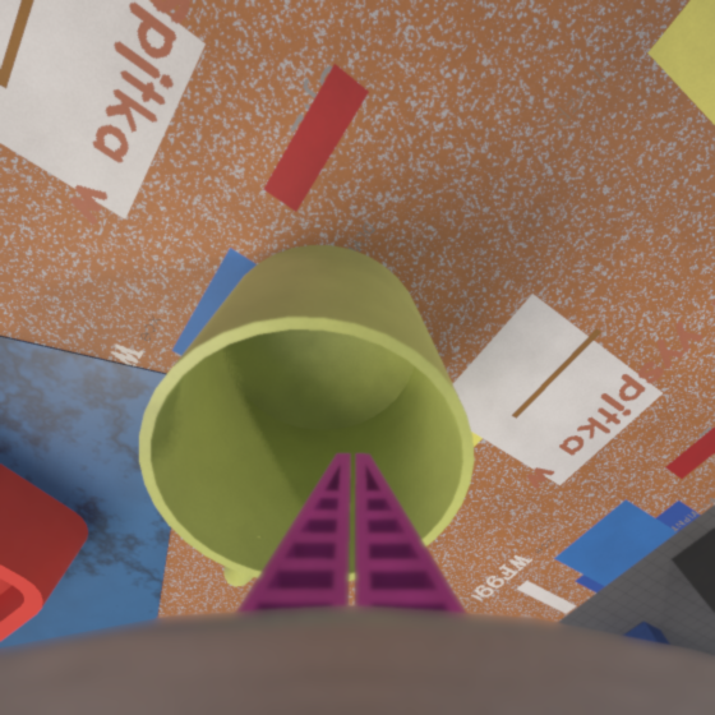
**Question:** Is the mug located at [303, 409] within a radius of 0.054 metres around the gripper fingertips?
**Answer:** No.

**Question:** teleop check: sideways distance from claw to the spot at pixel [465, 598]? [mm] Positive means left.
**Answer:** -69

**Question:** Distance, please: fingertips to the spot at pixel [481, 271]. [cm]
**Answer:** 12.7

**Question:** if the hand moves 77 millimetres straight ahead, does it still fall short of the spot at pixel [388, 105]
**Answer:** Yes.

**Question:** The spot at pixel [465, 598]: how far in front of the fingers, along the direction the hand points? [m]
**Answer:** 0.124

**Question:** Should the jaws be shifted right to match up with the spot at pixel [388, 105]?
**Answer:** Yes.

